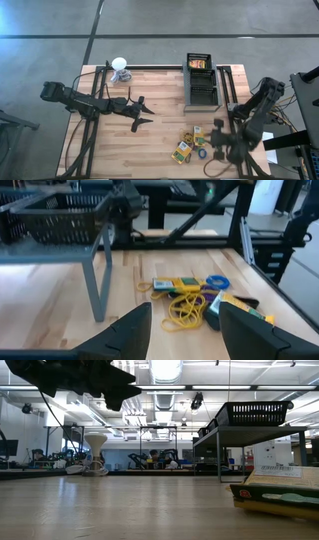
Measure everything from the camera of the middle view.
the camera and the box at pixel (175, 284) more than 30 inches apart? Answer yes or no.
no
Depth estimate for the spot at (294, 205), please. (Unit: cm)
390.6 centimeters
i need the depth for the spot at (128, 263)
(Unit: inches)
20.9 inches
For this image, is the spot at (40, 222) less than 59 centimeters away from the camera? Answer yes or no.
yes
